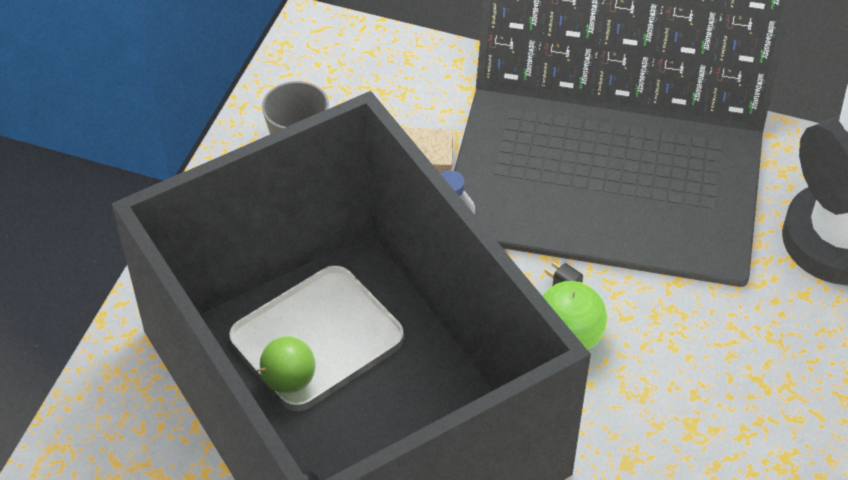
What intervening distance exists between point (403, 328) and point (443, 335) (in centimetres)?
4.5

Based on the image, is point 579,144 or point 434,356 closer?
point 434,356

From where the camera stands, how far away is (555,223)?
1742 millimetres

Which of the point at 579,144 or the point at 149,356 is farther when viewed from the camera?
the point at 579,144

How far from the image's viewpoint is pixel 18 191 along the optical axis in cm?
269.8

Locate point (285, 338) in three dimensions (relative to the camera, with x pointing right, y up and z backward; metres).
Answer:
(-0.146, -0.104, -1.577)

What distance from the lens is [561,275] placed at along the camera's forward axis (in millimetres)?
1663

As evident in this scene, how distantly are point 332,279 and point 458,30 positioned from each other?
4.450 feet

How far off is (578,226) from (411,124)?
10.34 inches

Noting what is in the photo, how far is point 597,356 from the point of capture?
1639mm

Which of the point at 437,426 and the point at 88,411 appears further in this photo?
the point at 88,411

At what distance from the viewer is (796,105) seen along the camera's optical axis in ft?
9.29

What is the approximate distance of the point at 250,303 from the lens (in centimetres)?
168.1

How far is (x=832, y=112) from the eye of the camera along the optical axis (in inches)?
111.01

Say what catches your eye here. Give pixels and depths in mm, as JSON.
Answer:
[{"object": "laptop", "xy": [624, 130], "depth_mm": 1834}]

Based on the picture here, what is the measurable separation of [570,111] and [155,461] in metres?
0.68

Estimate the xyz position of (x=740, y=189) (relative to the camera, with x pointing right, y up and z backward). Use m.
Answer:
(0.376, 0.060, -1.775)

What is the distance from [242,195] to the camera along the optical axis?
1570mm
